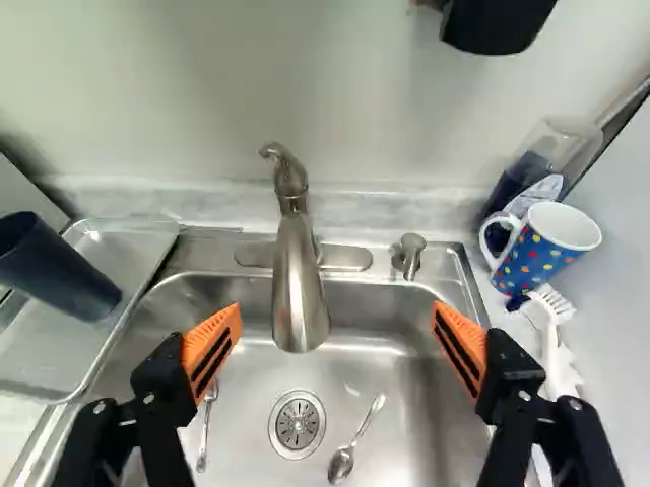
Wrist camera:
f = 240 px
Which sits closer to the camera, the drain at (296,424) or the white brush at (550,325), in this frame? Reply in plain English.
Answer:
The white brush is the nearer one.
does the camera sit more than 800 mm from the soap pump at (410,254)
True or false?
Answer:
false
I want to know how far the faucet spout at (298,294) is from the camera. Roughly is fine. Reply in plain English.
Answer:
Around 199 mm.
